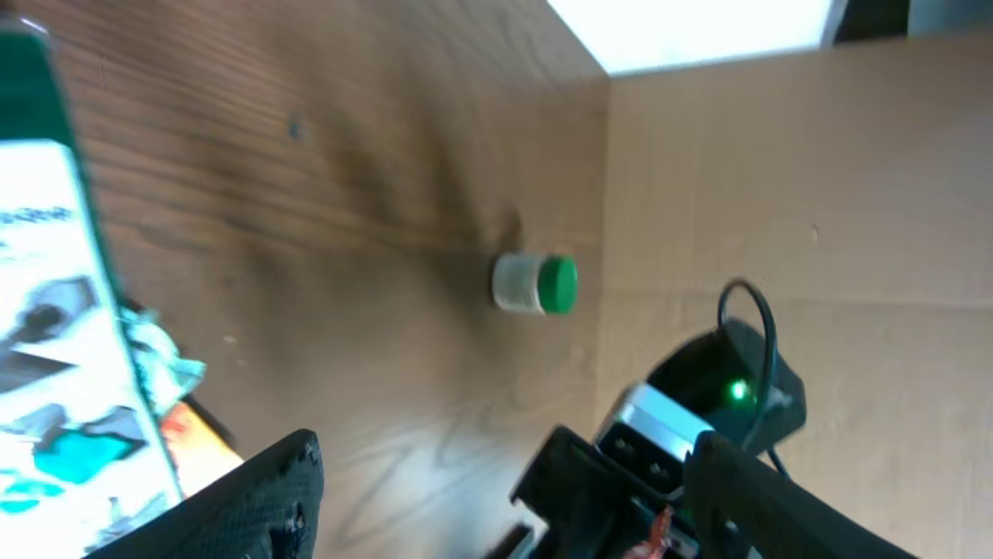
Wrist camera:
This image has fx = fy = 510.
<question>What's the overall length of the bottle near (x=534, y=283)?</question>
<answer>I'd say 10.1 centimeters.</answer>
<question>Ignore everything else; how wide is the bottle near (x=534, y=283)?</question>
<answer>Just about 6.8 centimeters.</answer>
